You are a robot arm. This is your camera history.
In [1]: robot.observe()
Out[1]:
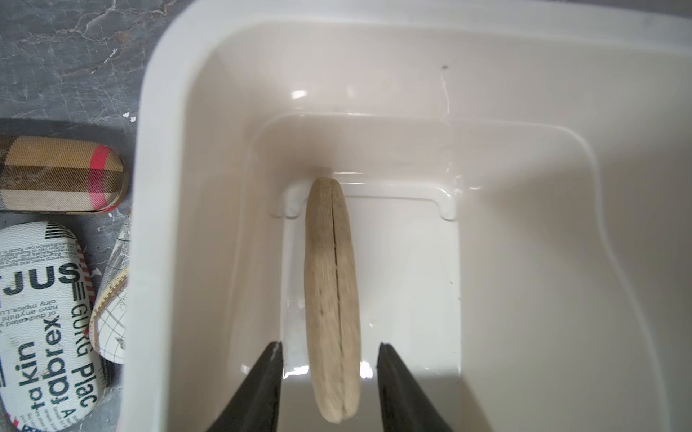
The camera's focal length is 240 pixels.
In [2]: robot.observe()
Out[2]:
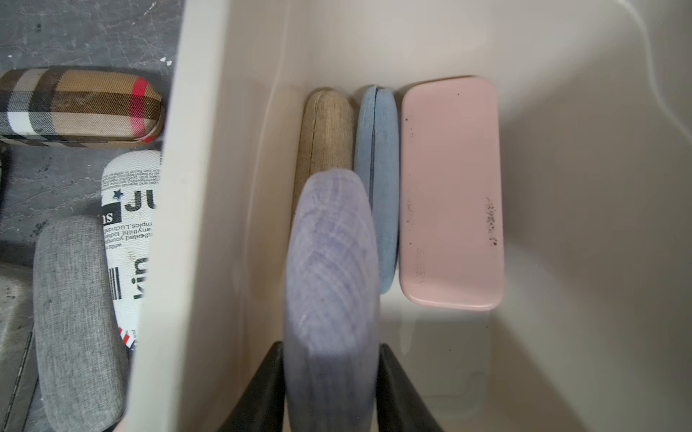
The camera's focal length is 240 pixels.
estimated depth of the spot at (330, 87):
19.9 centimetres
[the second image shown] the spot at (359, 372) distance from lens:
6.5 centimetres
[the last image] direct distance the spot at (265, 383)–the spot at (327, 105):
16.6 centimetres
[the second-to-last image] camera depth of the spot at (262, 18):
7.3 centimetres
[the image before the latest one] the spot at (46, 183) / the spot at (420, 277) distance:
33.1 centimetres
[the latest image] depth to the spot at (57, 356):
18.1 centimetres
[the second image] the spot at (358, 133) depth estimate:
18.2 centimetres
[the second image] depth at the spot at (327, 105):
18.1 centimetres
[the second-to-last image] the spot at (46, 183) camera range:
19.0 centimetres
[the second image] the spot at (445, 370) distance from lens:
22.1 centimetres
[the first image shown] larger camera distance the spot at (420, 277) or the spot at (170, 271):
the spot at (420, 277)
